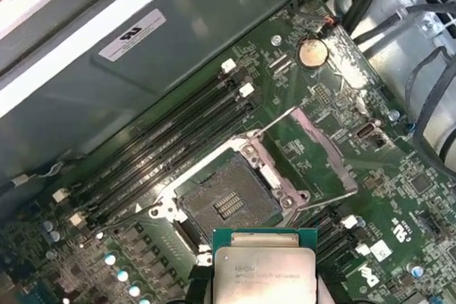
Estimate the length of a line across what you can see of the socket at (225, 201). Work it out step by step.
Real size ≈ 5.7 cm
Edge pixels: (196, 221), (261, 178)
Size in the image = sqrt((261 - 196)^2 + (221 - 178)^2) = 78 px
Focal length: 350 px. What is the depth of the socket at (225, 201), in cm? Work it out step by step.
Distance = focal length * real size / size in the image = 350 * 5.7 / 78 = 25.6 cm
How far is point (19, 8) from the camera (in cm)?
27.9
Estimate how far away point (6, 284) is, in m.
0.239
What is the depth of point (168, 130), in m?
0.256
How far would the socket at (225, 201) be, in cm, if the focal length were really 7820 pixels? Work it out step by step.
Distance = focal length * real size / size in the image = 7820 * 5.7 / 78 = 571.5 cm
